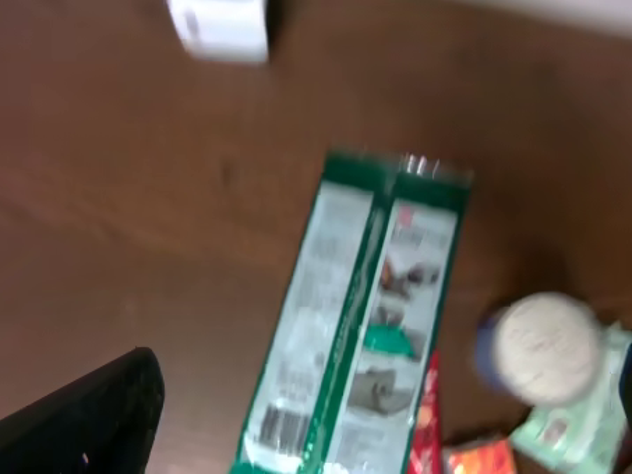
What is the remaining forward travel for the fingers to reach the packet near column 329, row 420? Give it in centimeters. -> 19.2 centimeters.
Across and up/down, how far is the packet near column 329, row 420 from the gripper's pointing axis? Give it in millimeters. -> Left by 45 millimeters, then down by 225 millimeters.
